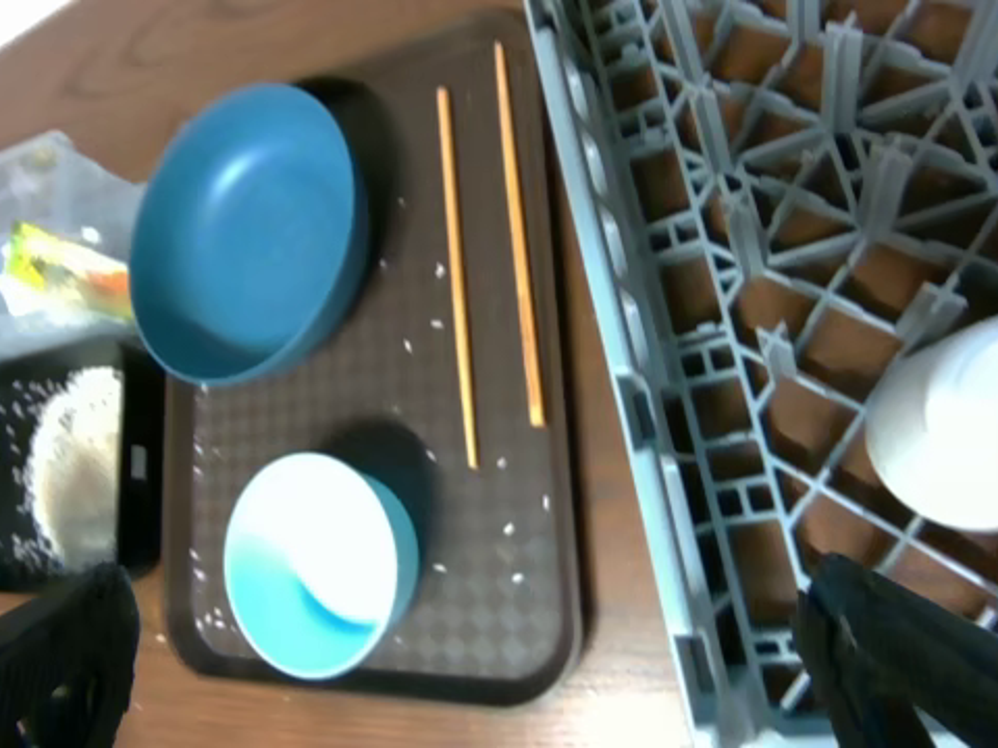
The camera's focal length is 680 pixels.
- tool tip to the blue plate at pixel (248,246) along axis: 40.7 cm
- forward end effector travel left to the bowl at pixel (319,539): 26.9 cm
- the bowl at pixel (319,539) left or right of hand: Left
